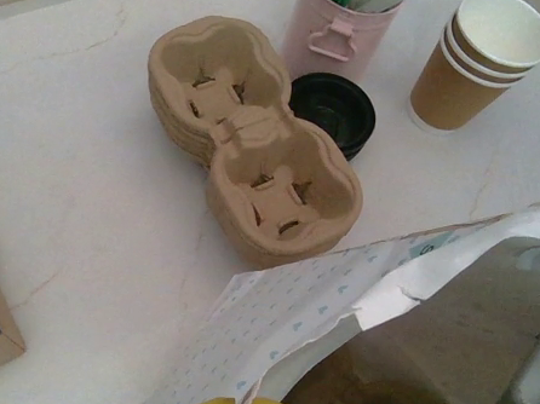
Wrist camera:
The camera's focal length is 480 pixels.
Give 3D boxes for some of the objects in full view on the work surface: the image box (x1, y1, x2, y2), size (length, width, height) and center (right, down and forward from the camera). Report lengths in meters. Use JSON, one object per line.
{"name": "cardboard cup carrier", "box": [149, 17, 362, 267], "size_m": [0.215, 0.109, 0.088], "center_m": [-0.023, -0.038, 0.409]}

